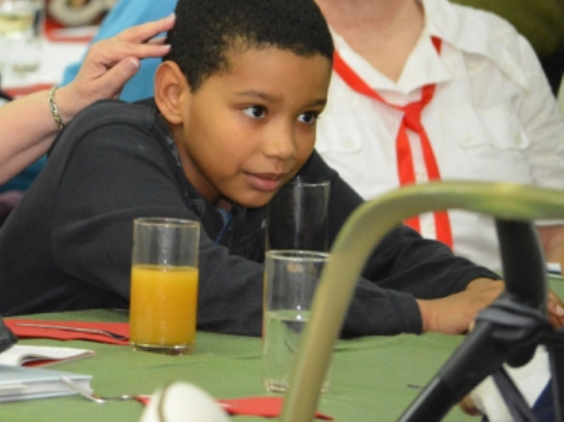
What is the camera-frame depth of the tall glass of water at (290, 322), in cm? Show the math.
Opposite edges: (291, 250), (284, 393)
Real size across the view: about 14.0 cm
Size in the image = sqrt((291 - 284)^2 + (393 - 250)^2) = 143 px
Focal length: about 4430 px
Depth = focal length * real size / size in the image = 4430 * 14.0 / 143 = 433.7 cm
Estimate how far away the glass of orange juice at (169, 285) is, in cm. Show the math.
Opposite edges: (166, 217), (161, 352)
Real size across the view: about 13.5 cm
Size in the image = sqrt((166 - 161)^2 + (352 - 217)^2) = 135 px
Depth = focal length * real size / size in the image = 4430 * 13.5 / 135 = 443.0 cm
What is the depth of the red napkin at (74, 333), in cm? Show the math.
Opposite edges: (9, 329), (129, 334)
Real size across the view: about 12.2 cm
Size in the image = sqrt((129 - 9)^2 + (334 - 329)^2) = 120 px
Depth = focal length * real size / size in the image = 4430 * 12.2 / 120 = 450.4 cm
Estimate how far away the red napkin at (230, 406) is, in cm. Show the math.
Opposite edges: (138, 401), (321, 412)
Real size across the view: about 17.5 cm
Size in the image = sqrt((321 - 138)^2 + (412 - 401)^2) = 183 px
Depth = focal length * real size / size in the image = 4430 * 17.5 / 183 = 423.6 cm
